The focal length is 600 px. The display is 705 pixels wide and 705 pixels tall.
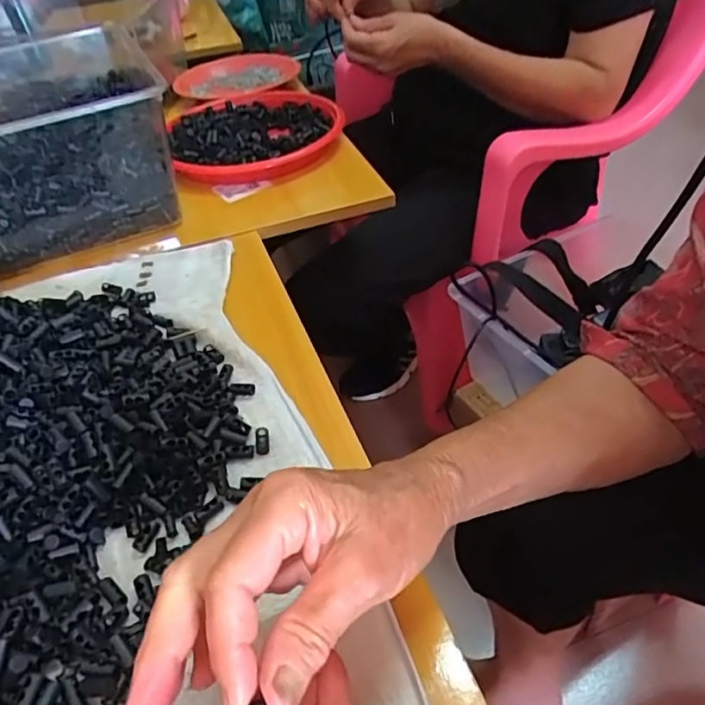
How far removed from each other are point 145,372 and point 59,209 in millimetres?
229

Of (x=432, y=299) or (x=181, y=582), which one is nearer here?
(x=181, y=582)

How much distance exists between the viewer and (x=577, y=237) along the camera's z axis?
0.829 m

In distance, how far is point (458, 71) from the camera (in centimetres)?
76.9

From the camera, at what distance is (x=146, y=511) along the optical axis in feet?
1.212

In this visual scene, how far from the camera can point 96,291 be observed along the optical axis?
1.804 feet

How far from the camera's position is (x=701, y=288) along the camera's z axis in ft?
1.064

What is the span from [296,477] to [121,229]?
1.496ft

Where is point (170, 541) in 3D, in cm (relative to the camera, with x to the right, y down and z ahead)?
(-10.9, 11.4, 35.8)

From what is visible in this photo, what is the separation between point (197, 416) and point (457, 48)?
58.8 cm

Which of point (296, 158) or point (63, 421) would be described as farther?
point (296, 158)

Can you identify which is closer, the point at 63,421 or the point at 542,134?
the point at 63,421

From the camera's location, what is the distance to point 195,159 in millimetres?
718

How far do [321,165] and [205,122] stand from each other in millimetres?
176

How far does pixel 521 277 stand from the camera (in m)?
0.763

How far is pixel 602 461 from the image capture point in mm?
350

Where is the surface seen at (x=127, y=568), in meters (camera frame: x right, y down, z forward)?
(-0.134, 0.129, 0.357)

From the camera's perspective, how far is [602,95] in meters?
0.755

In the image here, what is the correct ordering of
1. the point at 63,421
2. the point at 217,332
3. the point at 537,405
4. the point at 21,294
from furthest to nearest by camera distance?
the point at 21,294 > the point at 217,332 > the point at 63,421 > the point at 537,405

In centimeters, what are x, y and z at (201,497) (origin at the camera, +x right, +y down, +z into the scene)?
(-9.5, 9.1, 37.5)

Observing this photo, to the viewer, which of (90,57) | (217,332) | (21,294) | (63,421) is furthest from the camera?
(90,57)

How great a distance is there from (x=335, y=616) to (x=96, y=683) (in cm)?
14.8

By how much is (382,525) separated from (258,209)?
54.1 centimetres
